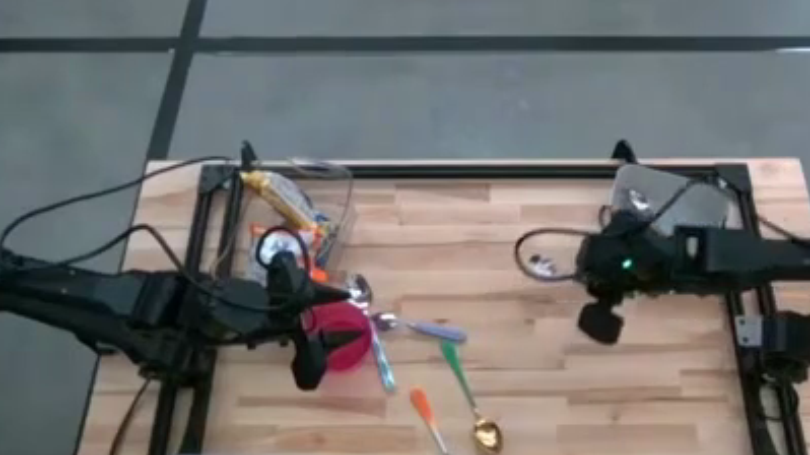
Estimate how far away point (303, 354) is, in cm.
77.3
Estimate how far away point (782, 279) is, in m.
0.739
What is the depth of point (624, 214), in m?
0.914
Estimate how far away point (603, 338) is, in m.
0.880
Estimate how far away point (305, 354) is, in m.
0.772
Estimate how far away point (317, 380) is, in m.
0.787
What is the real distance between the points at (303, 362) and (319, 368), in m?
0.021
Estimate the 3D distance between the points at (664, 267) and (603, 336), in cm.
14.8
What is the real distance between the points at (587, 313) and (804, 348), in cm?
29.9
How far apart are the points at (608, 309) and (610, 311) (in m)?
0.005
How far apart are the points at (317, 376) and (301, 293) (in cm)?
10.4
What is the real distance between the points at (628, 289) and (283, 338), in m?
0.453
